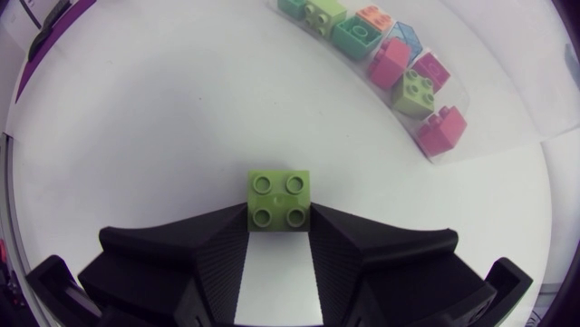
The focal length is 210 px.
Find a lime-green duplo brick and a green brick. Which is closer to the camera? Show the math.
Lime-green duplo brick: pixel (278, 187), depth ≈ 9.8 cm
Green brick: pixel (324, 10), depth ≈ 13.4 cm
Depths: 9.8 < 13.4
Closer to the camera: lime-green duplo brick
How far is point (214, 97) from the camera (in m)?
0.144
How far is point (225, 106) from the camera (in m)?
0.142
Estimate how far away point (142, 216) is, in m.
0.115
